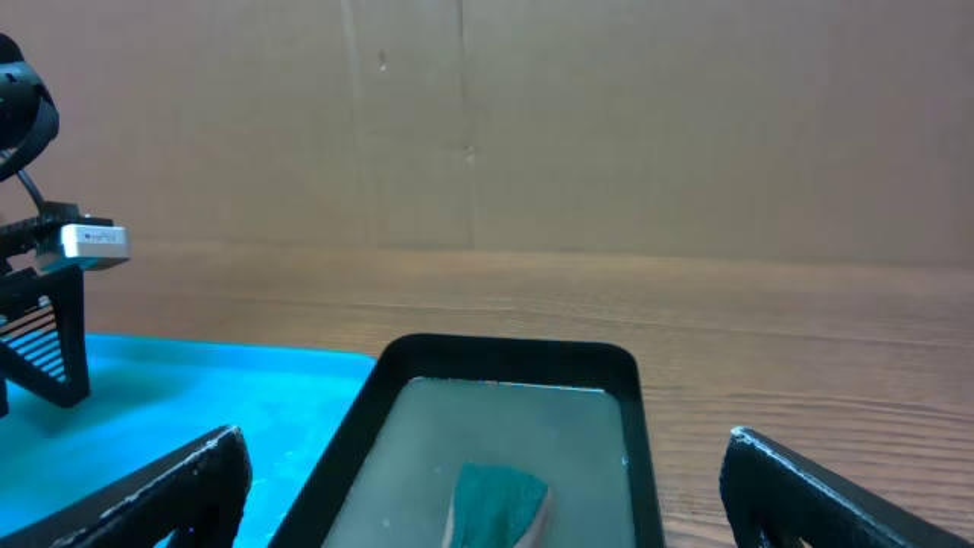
Looking through the gripper camera, what's the vertical distance between the gripper's aim line and the sponge?
A) down by 15.3 centimetres
B) up by 15.3 centimetres
Answer: A)
Is the light-blue plate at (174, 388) beyond where the jaws end up after a 60 centimetres advance along their pointing direction?
A) No
B) Yes
Answer: A)
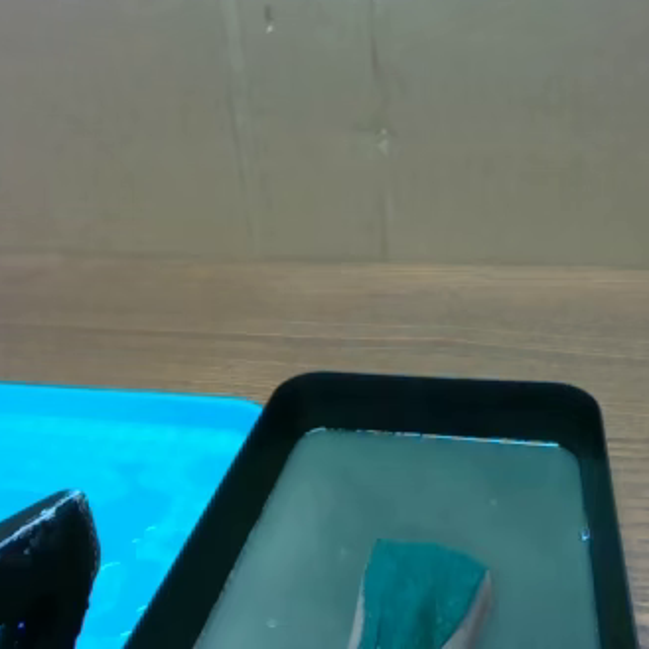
Looking through the gripper camera, what's the vertical distance between the gripper's aim line and the green sponge?
A) down by 15.3 centimetres
B) up by 15.3 centimetres
Answer: A)
Is the green sponge beyond where the jaws end up after a 8 centimetres advance along their pointing direction?
A) No
B) Yes
Answer: B)
